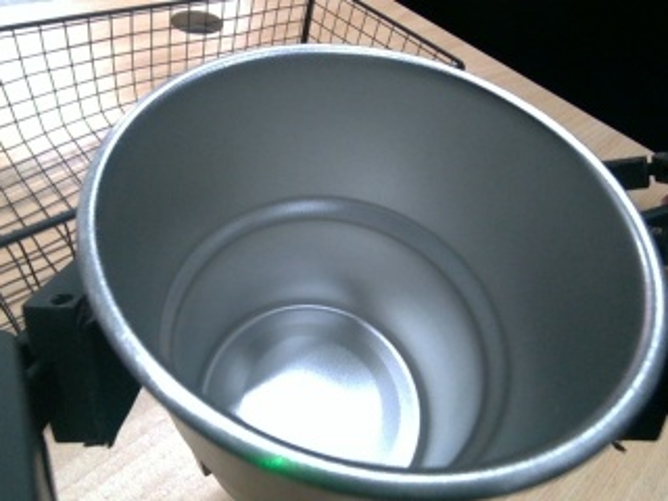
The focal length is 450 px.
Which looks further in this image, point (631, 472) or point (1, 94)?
point (1, 94)

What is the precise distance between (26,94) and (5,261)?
0.520 ft

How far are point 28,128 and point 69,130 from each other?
0.027 meters

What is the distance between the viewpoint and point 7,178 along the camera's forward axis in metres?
0.274

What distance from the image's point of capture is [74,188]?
27.9 centimetres

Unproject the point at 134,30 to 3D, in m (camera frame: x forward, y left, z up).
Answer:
(0.403, 0.182, 0.202)

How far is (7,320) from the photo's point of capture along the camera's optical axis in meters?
0.215

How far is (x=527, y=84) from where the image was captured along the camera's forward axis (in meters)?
0.470

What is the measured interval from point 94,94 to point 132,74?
6.3cm

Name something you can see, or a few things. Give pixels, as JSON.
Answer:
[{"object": "shiny metal cup", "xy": [360, 272]}]

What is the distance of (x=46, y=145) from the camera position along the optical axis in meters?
0.298

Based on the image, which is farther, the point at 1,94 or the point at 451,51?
the point at 451,51

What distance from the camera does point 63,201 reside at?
0.269 metres

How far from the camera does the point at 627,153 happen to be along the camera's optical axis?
16.43 inches

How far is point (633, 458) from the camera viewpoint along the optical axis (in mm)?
233

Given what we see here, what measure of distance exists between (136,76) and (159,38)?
0.068 metres

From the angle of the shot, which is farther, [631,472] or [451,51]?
[451,51]

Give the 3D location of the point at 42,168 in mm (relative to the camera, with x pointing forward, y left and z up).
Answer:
(282, 188, 53)
